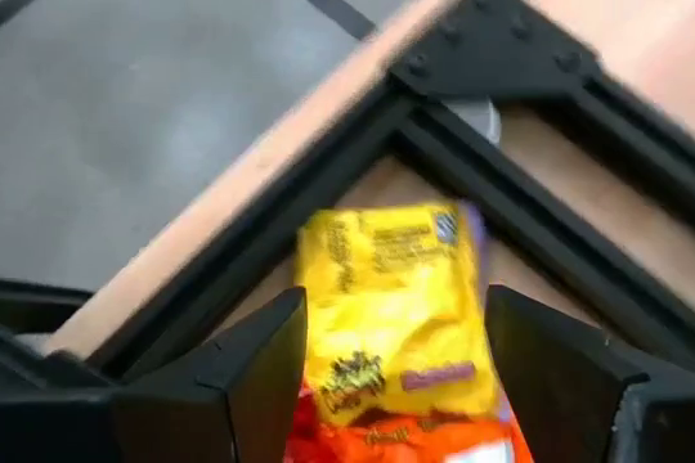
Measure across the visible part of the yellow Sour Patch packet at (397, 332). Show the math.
Physical size ~ 7.0 cm
Edge pixels: (388, 208), (404, 412)
Size in the image = sqrt((404 - 388)**2 + (412 - 208)**2) = 205 px
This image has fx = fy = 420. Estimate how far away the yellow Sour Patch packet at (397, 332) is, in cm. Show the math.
Depth = focal length * physical size / size in the image = 420 * 7.0 / 205 = 14.3 cm
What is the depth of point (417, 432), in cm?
13.4
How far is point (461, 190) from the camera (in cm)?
15.7
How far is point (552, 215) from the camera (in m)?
0.148
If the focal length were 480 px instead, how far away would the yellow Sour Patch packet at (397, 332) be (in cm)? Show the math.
Depth = focal length * physical size / size in the image = 480 * 7.0 / 205 = 16.4 cm
